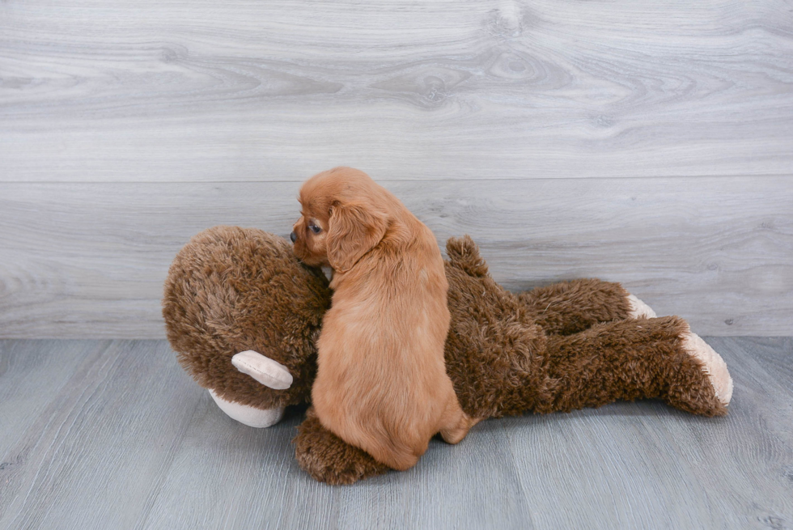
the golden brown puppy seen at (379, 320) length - 25.3 cm
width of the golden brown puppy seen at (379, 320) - 10.7 cm
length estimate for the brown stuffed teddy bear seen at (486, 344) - 52.7 cm
